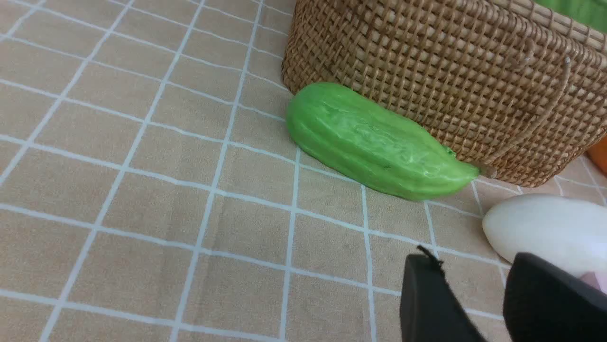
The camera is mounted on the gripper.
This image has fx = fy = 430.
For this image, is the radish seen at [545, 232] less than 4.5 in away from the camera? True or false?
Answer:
False
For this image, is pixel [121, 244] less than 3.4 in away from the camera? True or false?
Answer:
False
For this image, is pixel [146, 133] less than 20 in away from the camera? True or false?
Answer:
True
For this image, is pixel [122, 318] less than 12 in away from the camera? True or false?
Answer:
True
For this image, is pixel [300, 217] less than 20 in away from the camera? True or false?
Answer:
True
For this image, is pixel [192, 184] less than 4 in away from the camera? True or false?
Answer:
False
